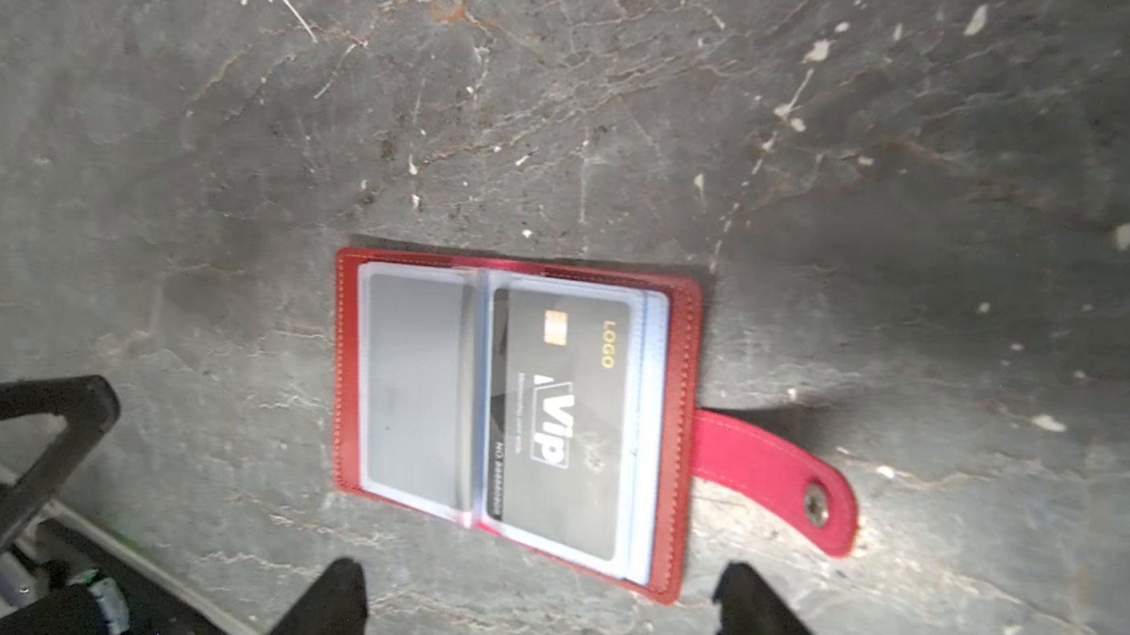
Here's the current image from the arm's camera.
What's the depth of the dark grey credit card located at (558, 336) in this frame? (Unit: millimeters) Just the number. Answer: 192
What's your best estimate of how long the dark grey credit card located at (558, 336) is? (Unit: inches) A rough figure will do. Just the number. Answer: 3
